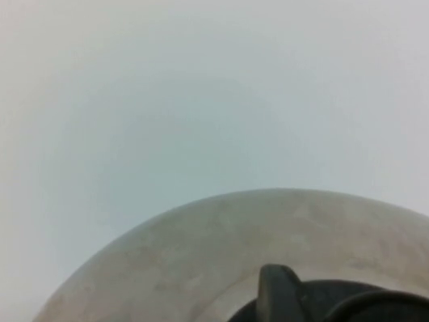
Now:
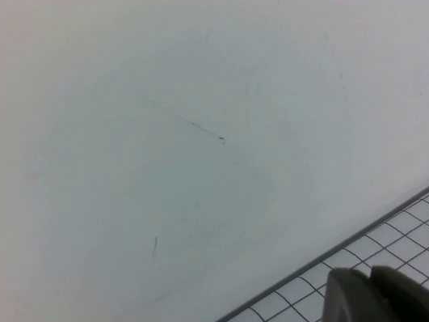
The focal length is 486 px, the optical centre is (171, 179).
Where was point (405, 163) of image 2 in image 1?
out of view
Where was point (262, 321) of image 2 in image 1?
out of view
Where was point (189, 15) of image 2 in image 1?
out of view
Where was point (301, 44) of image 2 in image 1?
out of view
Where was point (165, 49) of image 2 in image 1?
out of view
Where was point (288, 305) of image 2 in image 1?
out of view
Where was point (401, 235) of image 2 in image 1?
out of view
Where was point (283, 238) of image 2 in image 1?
out of view
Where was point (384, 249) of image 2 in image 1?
out of view
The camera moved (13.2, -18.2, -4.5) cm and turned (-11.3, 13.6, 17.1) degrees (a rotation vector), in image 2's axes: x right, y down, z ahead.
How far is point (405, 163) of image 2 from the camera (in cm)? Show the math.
In image 1: out of view, so can't triangulate
Depth: about 75.8 cm
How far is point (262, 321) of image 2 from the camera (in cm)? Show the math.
In image 1: out of view, so can't triangulate
Depth: about 69.8 cm
